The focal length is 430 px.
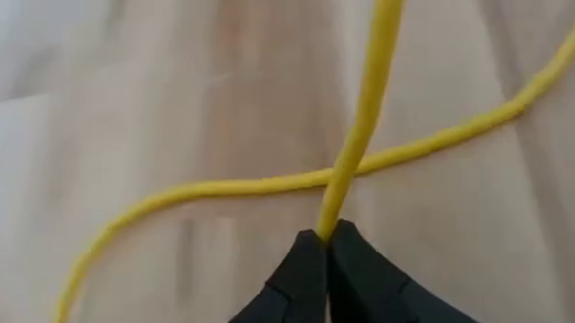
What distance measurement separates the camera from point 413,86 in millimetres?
145

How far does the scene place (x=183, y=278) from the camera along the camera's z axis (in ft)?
0.432

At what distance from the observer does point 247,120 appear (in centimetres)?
15.5

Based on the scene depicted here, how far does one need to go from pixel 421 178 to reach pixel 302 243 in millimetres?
52

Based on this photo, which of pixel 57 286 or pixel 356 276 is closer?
pixel 356 276

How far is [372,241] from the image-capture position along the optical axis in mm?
123

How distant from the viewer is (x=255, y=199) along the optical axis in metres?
0.139

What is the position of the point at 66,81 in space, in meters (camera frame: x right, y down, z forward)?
(-0.099, -0.036, 0.190)

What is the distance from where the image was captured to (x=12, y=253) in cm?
15.2

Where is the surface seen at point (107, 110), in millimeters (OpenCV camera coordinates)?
(-74, -21, 175)

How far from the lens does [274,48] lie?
0.553 ft

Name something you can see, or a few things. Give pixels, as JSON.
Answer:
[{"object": "yellow cord", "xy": [367, 107]}]

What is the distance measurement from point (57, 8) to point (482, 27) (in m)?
0.201

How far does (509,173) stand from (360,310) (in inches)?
3.07

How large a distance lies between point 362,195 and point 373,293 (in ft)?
0.204

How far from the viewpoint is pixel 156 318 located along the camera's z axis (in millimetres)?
128

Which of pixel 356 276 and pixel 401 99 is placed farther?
pixel 401 99

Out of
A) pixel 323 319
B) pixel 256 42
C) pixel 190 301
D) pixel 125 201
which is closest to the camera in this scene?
pixel 323 319
